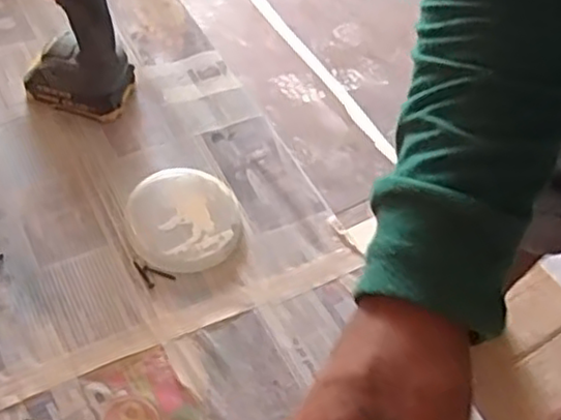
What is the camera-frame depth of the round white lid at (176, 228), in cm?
72.8
